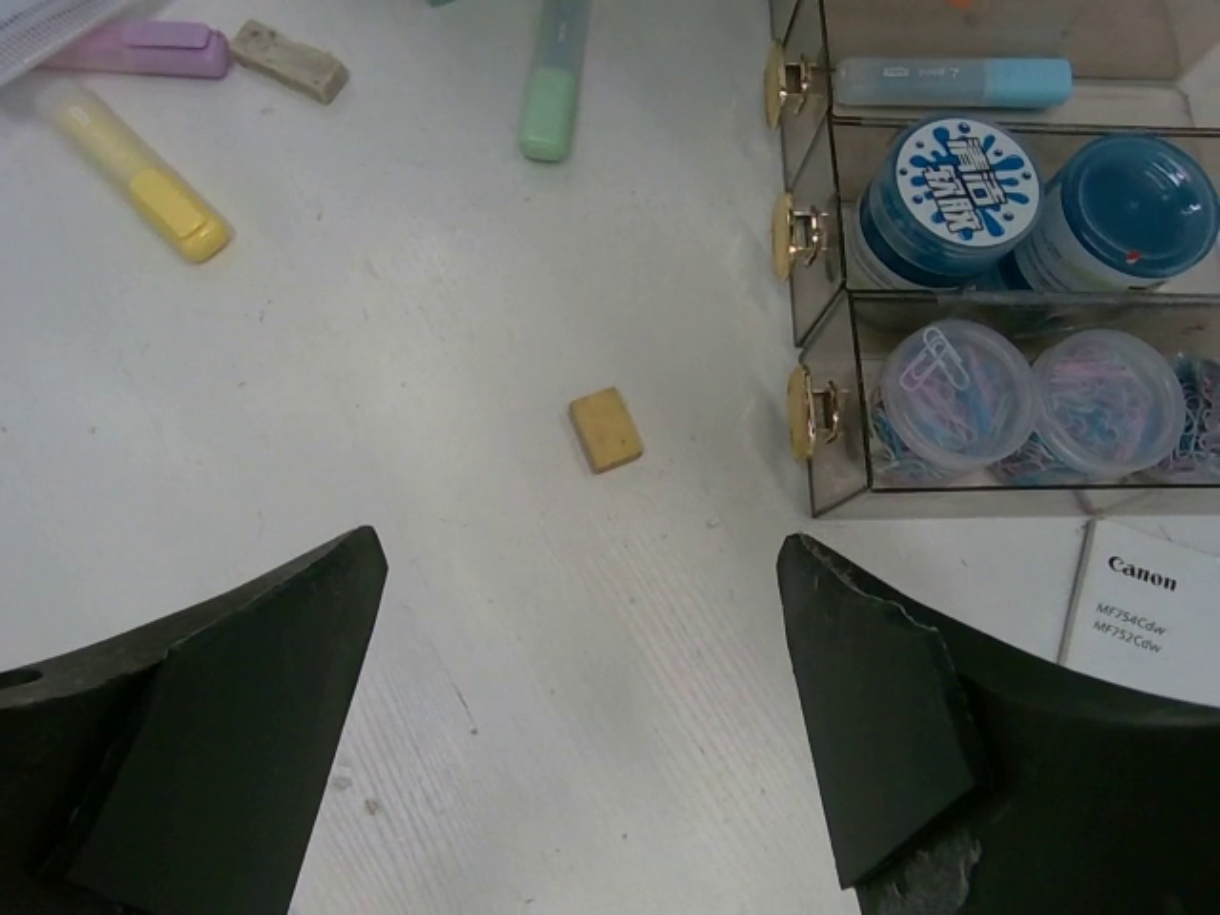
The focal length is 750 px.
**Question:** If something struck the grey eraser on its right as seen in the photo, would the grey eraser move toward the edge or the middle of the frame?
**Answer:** The edge.

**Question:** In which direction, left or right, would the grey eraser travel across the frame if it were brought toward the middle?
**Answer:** Right.

